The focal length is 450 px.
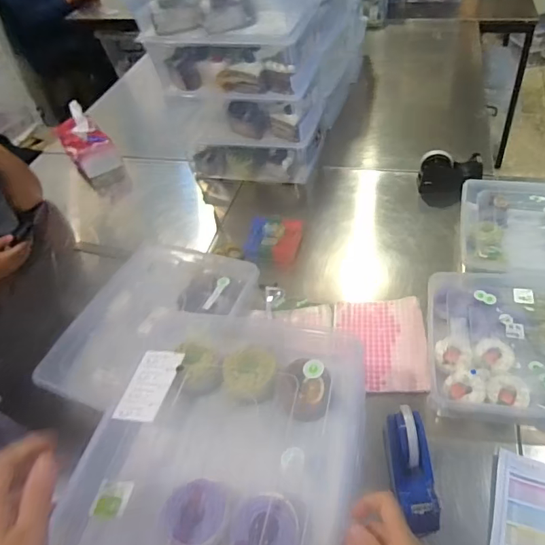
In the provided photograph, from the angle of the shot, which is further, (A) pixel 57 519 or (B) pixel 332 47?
(B) pixel 332 47

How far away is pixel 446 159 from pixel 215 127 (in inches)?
23.34

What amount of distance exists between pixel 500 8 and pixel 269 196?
136.4cm

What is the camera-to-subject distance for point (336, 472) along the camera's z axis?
0.521 metres

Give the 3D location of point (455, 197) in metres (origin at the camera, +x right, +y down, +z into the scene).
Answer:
(0.437, -0.178, 1.010)

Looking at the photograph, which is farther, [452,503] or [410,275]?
[410,275]

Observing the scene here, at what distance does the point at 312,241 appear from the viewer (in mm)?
1069

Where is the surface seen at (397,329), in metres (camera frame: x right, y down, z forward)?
(0.246, 0.111, 0.842)

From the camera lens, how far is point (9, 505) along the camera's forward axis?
1.220ft

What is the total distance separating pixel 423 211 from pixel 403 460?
631 millimetres

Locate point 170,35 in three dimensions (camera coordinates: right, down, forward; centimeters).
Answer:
(-20.5, -50.3, 101.4)

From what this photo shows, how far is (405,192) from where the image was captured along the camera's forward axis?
3.603 feet

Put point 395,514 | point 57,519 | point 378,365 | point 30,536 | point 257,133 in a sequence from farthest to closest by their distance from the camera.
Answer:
point 257,133, point 378,365, point 57,519, point 395,514, point 30,536

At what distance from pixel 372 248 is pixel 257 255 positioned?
264 millimetres

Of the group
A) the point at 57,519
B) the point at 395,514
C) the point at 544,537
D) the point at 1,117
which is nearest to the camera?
the point at 395,514

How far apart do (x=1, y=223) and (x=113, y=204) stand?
27.6 cm

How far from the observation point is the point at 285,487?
19.64 inches

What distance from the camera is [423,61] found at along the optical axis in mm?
2042

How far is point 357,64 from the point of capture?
4.802 ft

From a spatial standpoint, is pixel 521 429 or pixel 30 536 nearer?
pixel 30 536

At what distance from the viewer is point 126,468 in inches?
21.45

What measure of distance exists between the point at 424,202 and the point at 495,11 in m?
1.257

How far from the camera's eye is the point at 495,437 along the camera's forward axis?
676 mm
